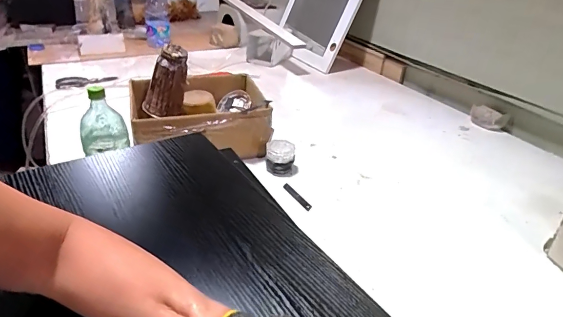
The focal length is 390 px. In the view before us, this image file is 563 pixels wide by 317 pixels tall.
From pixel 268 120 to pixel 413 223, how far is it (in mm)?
412

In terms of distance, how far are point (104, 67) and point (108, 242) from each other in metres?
1.434

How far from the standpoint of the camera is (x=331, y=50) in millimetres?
1628

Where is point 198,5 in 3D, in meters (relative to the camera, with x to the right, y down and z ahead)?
(-0.552, -1.021, 2.576)

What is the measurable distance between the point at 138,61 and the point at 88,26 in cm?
35.2

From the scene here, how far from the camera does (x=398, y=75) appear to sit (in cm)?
160.4

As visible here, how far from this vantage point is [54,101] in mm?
1294

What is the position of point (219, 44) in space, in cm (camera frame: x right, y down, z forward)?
(-31.5, -58.0, 195.7)

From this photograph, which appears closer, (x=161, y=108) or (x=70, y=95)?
(x=161, y=108)

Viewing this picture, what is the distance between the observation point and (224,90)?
1.113 meters

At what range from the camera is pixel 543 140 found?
3.685 ft

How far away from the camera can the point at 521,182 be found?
2.928 ft

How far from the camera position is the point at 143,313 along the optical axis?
1.041 feet

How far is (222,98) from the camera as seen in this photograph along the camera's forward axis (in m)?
1.109

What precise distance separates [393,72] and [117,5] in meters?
1.515

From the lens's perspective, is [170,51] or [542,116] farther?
[542,116]

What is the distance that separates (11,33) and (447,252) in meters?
2.097

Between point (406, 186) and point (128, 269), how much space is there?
2.318 feet

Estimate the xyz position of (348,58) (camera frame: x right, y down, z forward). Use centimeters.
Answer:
(33.3, -50.2, 193.2)

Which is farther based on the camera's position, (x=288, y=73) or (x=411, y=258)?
(x=288, y=73)

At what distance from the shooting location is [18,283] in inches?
12.35

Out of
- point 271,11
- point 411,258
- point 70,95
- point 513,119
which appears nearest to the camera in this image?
point 411,258

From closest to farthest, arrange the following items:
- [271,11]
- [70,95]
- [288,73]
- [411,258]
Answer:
[411,258] < [70,95] < [288,73] < [271,11]
